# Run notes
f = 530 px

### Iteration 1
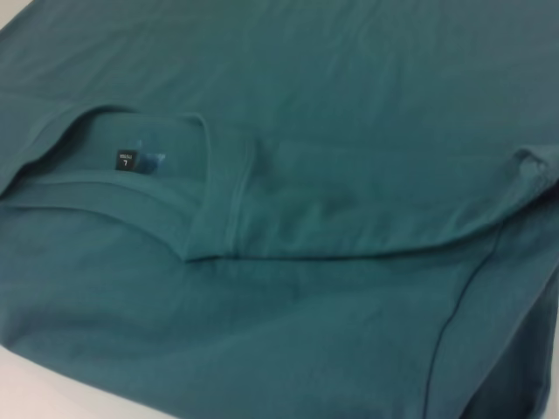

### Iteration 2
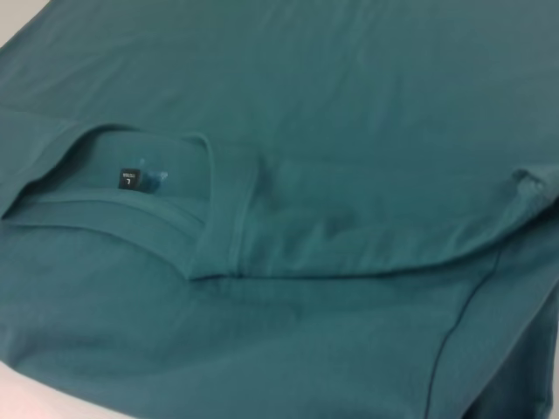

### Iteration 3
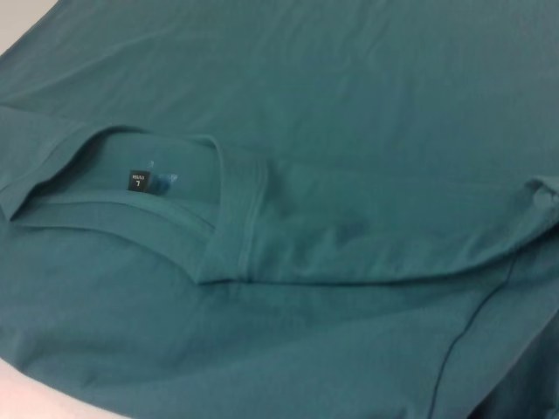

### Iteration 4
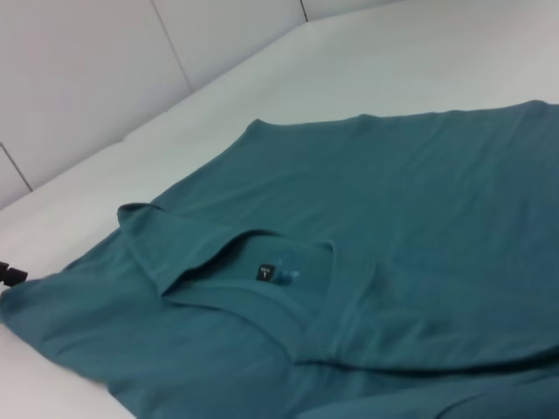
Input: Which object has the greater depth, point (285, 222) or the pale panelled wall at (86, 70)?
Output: The pale panelled wall at (86, 70)
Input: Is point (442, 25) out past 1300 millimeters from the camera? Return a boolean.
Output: False
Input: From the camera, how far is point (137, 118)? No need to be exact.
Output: 1036 millimeters
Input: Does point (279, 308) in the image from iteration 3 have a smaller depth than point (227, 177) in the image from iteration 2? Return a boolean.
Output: True
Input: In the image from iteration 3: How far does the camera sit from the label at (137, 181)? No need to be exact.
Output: 360 millimeters
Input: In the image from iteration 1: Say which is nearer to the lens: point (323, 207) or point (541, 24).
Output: Point (323, 207)
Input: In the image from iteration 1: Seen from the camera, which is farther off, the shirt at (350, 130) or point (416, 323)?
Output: The shirt at (350, 130)
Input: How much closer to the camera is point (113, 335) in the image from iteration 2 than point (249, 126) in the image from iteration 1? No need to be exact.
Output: 69 millimeters
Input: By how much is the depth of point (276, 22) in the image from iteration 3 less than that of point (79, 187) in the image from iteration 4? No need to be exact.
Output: 364 millimeters
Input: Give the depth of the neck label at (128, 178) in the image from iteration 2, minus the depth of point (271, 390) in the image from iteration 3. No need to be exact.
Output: 120 millimeters
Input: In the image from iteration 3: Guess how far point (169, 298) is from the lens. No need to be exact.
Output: 292 millimeters
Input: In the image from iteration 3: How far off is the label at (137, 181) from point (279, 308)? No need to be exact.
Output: 150 millimeters
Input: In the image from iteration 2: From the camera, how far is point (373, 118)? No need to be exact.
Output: 344 millimeters
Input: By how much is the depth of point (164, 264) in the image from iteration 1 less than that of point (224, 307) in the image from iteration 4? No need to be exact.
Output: 104 millimeters
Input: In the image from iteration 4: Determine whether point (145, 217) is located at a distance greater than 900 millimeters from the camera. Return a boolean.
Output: False
